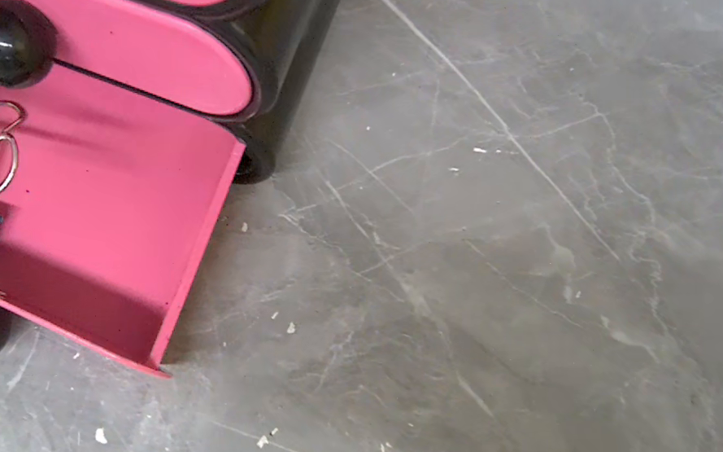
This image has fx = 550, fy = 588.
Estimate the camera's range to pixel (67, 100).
It's 26.0 centimetres away.
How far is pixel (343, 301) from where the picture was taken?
Around 27.1 centimetres.
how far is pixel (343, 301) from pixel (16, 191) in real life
17.1 centimetres
